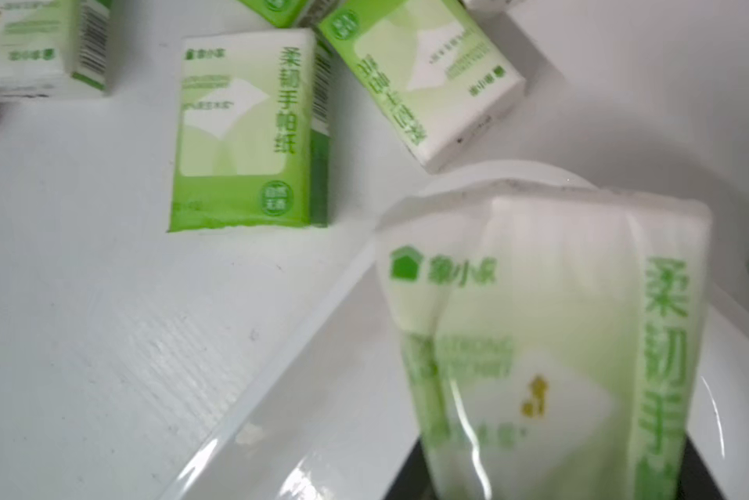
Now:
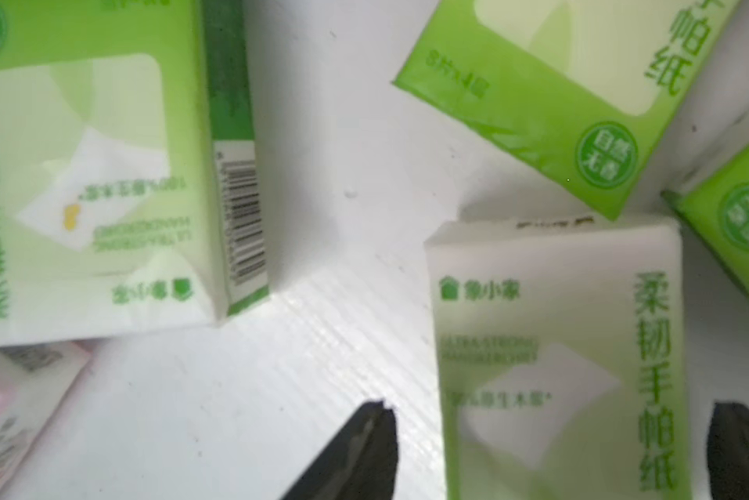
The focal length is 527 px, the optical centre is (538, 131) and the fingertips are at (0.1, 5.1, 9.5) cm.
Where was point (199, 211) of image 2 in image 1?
[66, 18]
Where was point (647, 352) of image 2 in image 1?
[284, 83]
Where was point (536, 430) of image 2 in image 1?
[223, 120]
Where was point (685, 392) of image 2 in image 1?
[306, 107]
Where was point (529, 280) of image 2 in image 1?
[230, 49]
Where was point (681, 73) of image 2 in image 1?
out of view
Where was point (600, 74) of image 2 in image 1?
out of view
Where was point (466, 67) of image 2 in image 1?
out of view
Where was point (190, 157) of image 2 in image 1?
out of view
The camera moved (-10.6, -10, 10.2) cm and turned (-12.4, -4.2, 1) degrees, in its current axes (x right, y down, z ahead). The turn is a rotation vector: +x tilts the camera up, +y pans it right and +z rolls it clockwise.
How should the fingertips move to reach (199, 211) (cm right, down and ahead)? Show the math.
In image 1: (66, 18)
Lens distortion: small
Corrected for the turn = (66, 18) rotated by (12.4, 4.2, -1) degrees = (100, -89)
Parallax in y = -89 - 211 = -300 px
Pixels from centre = -89 - 131 = -220 px
Depth = (focal length * move down - pixels from centre * move ahead) / parallax = (527 * (-10) - (-220) * 10.2) / (-300) = (-5270 - (-2244)) / (-300) = -3026 / (-300) = 10.1 cm
Right of the camera = (x - centre x) * depth / focal length = (199 - 538) * 10.1 / 527 = -6.5 cm
Down from the camera = (y - centre y) * depth / focal length = (211 - 131) * 10.1 / 527 = 1.5 cm
Offset = (right, down, depth) - fingertips = (-6.5, 1.5, 10.1) - (0.1, 5.1, 9.5) = (-6.6, -3.6, 0.6) cm
Is that point where the fingertips would close? no
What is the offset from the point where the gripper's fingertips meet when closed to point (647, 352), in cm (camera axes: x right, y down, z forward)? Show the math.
In image 1: (284, 83)
Lens distortion: small
Corrected for the turn = (284, 83) rotated by (12.4, 4.2, -1) degrees = (319, -28)
Parallax in y = -28 - 352 = -380 px
Pixels from centre = -28 - 131 = -159 px
Depth = (focal length * move down - pixels from centre * move ahead) / parallax = (527 * (-10) - (-159) * 10.2) / (-380) = (-5270 - (-1621.8)) / (-380) = -3648.2 / (-380) = 9.6 cm
Right of the camera ≈ 2.0 cm
Down from the camera ≈ 3.7 cm
Offset = (right, down, depth) - fingertips = (2.0, 3.7, 9.6) - (0.1, 5.1, 9.5) = (1.9, -1.4, 0.1) cm
Is that point where the fingertips would close? maybe
